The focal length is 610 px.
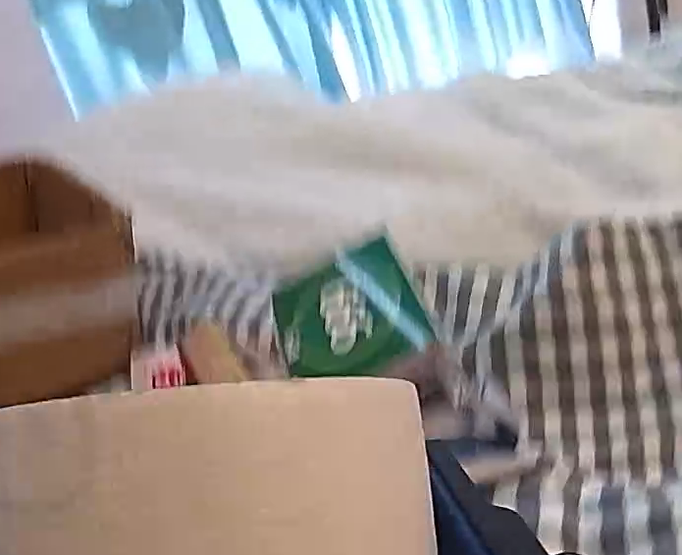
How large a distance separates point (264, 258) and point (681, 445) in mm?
344

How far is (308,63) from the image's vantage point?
2047 millimetres

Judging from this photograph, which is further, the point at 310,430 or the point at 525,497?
the point at 525,497

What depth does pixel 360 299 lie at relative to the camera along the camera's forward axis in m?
0.304

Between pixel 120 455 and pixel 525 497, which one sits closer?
pixel 120 455

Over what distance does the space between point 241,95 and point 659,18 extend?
5.014 ft

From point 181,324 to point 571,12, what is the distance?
2179 millimetres

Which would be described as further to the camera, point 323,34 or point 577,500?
point 323,34

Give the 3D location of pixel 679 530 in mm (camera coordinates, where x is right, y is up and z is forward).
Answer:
(123, -85, 175)

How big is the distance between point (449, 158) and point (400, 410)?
0.554 m

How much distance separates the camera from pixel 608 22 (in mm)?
1864

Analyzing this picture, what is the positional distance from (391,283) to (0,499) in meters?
0.244

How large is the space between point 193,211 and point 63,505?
55.7 centimetres

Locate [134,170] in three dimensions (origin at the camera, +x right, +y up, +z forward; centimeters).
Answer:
(-25.6, 13.6, 72.2)

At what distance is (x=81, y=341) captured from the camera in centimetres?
39.2

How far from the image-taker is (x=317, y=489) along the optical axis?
7.5cm

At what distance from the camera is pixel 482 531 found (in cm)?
8.8

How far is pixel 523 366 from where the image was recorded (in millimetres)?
330

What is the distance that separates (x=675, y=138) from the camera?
521mm

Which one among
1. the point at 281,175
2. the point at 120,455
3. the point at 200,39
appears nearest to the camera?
the point at 120,455

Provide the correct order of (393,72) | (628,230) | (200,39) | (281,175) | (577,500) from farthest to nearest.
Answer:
(393,72) > (200,39) > (281,175) > (628,230) > (577,500)

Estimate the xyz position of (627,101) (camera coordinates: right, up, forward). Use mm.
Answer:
(339, 195, 623)

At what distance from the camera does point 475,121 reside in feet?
2.293
